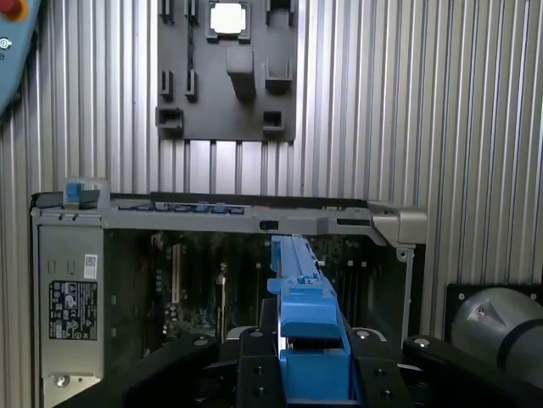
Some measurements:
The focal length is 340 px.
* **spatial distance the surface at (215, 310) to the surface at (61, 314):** 0.212 meters.
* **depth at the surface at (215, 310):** 0.506 meters.
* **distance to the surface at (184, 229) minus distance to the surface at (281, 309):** 0.227 meters.
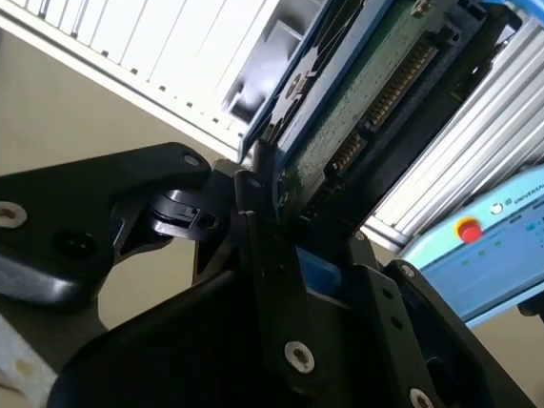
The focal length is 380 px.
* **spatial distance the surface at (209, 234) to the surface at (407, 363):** 0.062 meters.
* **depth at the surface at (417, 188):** 0.552 meters.
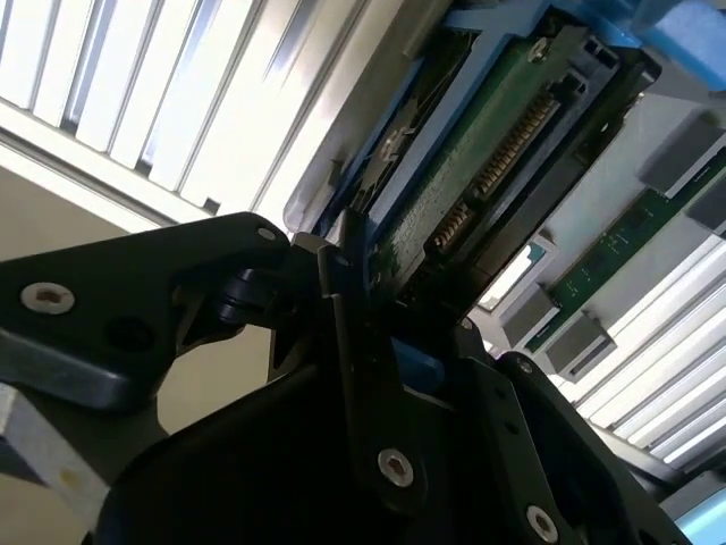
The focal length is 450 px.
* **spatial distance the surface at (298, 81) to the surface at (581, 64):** 0.153 meters.
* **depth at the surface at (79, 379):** 0.063 meters.
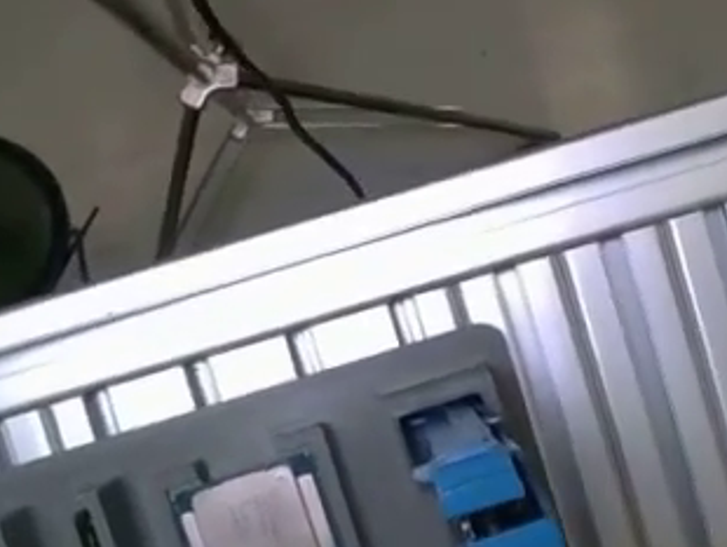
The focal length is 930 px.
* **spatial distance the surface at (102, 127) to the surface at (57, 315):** 0.894 meters.
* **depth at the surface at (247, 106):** 1.146 meters.
